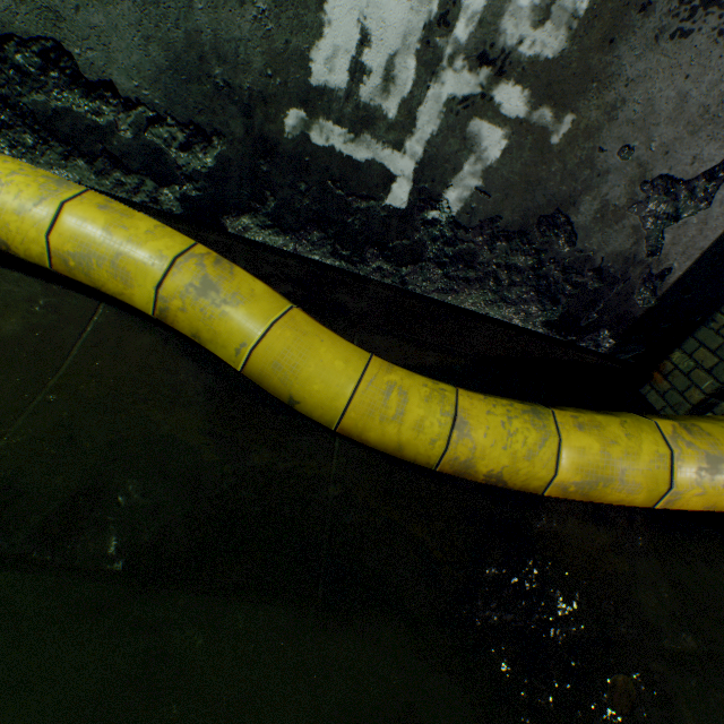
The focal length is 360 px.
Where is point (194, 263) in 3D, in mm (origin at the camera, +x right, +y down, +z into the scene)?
(-712, -419, 1533)

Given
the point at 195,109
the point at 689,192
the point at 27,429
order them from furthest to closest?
1. the point at 689,192
2. the point at 195,109
3. the point at 27,429

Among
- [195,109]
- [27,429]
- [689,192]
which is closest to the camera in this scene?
[27,429]

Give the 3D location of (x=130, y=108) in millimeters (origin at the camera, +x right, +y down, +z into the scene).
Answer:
(-1034, -1135, 1618)

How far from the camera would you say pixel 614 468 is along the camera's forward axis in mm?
1506

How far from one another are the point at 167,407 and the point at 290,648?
3.52 feet

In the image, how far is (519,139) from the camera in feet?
5.49

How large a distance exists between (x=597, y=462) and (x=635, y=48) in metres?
1.69

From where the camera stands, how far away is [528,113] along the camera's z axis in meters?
1.61

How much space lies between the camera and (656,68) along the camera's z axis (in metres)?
1.51

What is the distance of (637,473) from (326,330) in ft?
4.74

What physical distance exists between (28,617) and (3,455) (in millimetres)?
555

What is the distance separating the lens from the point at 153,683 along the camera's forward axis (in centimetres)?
110

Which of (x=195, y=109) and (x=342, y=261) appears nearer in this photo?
(x=195, y=109)

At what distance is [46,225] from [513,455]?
6.93ft

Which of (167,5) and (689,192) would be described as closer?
(167,5)

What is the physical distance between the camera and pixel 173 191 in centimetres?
183

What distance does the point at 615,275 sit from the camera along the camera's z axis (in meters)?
2.09

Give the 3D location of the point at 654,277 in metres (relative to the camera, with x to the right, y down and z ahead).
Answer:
(1.69, -0.49, 2.09)

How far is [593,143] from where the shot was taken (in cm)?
168

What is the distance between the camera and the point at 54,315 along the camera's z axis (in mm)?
1674

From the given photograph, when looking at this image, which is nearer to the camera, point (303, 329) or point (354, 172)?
point (303, 329)

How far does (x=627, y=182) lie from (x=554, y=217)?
34cm
